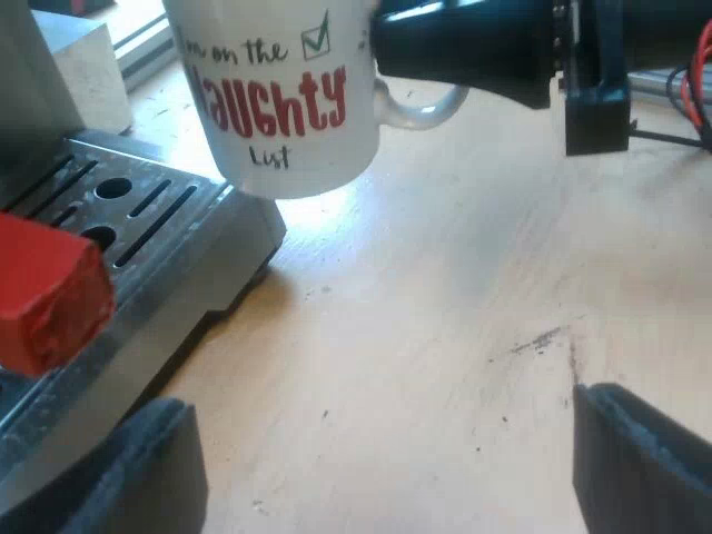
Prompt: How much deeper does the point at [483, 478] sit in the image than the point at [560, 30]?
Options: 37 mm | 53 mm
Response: 53 mm

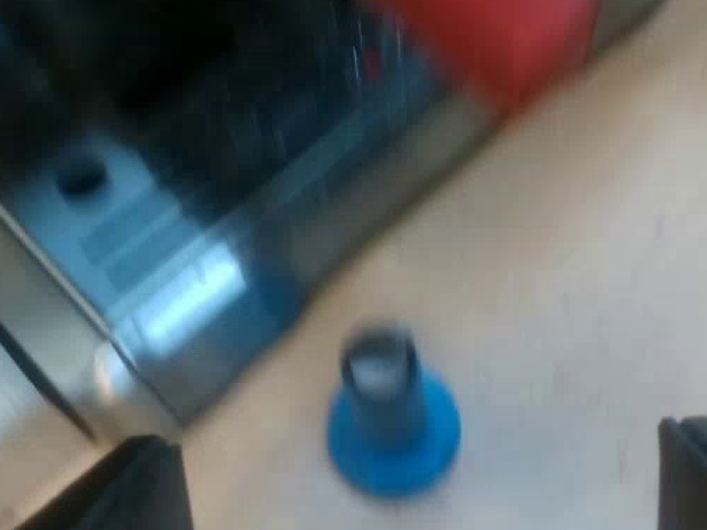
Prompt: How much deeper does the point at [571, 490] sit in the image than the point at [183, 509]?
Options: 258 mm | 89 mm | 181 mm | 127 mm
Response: 181 mm

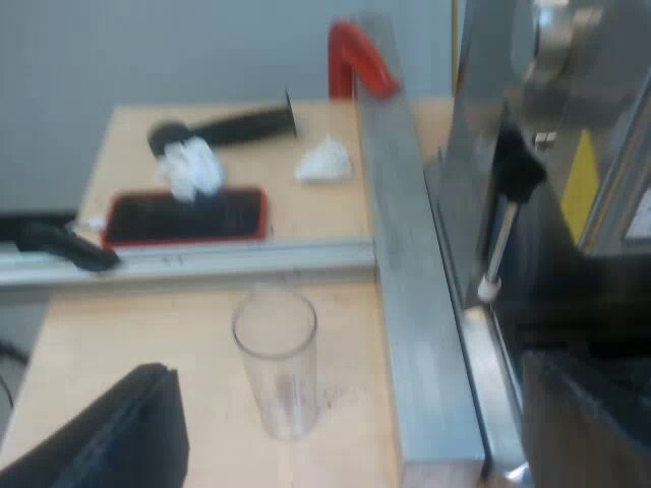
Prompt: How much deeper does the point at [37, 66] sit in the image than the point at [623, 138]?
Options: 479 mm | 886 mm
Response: 886 mm

